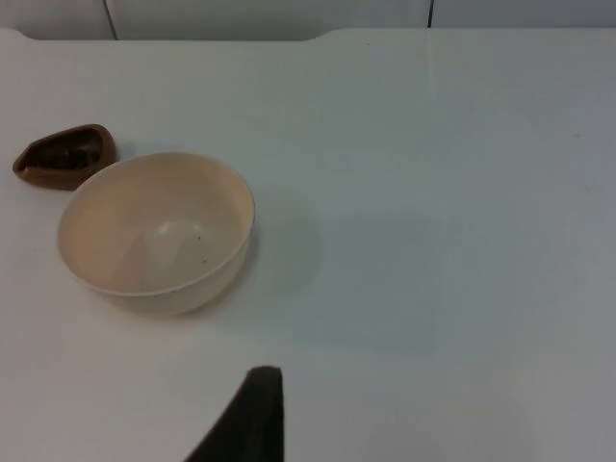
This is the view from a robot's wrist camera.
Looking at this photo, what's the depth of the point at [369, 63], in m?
about 0.68m

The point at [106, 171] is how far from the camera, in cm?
about 47cm

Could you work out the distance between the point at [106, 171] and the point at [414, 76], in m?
about 0.36m

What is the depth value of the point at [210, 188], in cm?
about 49cm

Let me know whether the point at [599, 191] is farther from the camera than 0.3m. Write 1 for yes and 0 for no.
1

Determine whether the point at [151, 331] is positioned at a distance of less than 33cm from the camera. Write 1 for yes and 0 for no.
0

